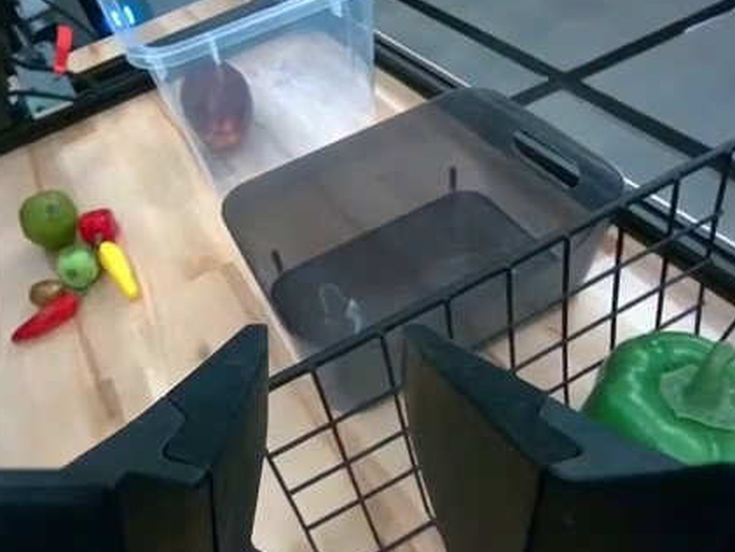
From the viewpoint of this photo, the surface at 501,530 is 7.3 centimeters away.
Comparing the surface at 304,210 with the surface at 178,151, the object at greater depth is the surface at 178,151.
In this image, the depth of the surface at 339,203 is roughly 38.7 centimeters.
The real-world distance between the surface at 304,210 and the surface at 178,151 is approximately 21.0 centimeters.
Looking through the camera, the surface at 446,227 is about 41.2 centimeters away.
